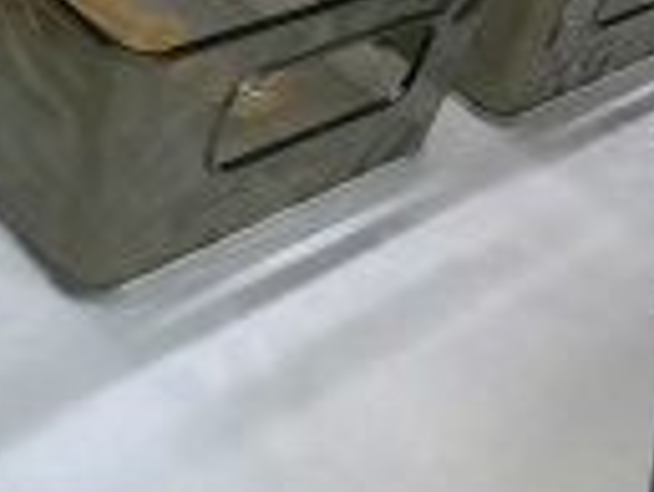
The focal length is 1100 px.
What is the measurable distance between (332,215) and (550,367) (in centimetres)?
7.7

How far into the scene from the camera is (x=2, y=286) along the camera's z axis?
10.95 inches

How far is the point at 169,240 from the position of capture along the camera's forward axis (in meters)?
0.290

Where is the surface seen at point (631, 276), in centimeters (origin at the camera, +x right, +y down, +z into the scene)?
(9.3, 1.0, 35.9)

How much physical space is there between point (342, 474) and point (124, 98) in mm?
103

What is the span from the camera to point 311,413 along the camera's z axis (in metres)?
0.278

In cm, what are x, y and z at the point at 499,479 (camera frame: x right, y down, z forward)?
(4.2, 5.8, 28.1)

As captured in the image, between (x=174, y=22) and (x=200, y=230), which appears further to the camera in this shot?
(x=174, y=22)

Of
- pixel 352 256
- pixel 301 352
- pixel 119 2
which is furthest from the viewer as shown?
pixel 119 2

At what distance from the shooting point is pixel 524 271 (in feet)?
1.136

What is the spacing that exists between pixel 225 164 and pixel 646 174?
182mm

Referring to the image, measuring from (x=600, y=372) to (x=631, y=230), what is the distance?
0.073m

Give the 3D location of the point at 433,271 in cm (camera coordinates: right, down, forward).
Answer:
(3.0, 0.8, 33.4)

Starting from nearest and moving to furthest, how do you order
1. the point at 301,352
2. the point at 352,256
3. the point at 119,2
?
the point at 301,352 < the point at 352,256 < the point at 119,2

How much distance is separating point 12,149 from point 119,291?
0.047 meters

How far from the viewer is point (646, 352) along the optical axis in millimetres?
335

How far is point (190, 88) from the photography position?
0.824 feet

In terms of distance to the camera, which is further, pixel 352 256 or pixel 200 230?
pixel 352 256

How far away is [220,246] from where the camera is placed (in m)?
0.313

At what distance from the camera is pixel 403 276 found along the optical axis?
32.7cm

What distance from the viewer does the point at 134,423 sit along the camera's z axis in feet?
0.848

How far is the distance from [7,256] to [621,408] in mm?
172
